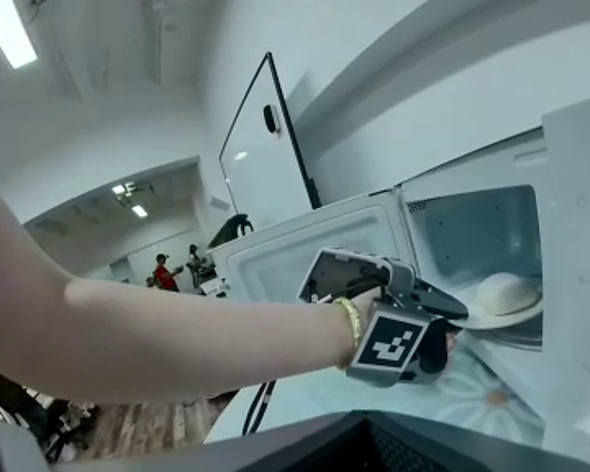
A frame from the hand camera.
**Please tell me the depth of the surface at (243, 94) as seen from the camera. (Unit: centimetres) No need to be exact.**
170 centimeters

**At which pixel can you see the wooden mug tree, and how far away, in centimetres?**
The camera can't see the wooden mug tree from here.

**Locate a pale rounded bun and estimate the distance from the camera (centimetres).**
(505, 294), 23 centimeters

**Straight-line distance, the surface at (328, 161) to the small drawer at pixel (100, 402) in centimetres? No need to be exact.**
The camera can't see the small drawer from here.

